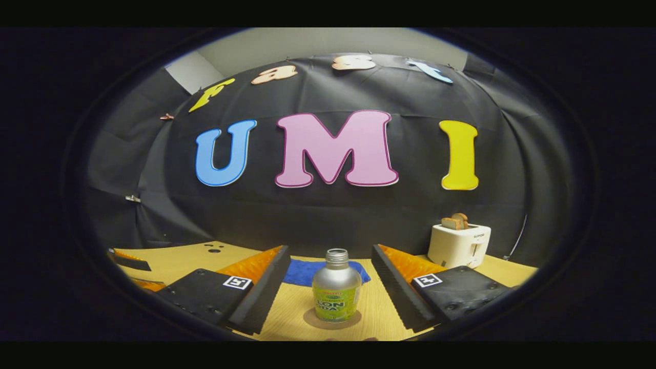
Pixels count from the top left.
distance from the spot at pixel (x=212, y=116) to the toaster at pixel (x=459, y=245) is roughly 38.4 inches
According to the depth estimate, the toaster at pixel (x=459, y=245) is 11.2 inches from the camera.
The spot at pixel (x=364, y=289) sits 12.9 inches from the camera.
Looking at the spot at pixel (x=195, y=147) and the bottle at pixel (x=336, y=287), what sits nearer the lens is the bottle at pixel (x=336, y=287).
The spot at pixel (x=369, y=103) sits 18.4 inches from the camera.
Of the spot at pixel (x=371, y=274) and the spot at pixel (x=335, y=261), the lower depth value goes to the spot at pixel (x=335, y=261).
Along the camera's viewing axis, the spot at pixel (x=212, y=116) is 19.0 inches out.
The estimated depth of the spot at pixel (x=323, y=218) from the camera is 19.7 inches.
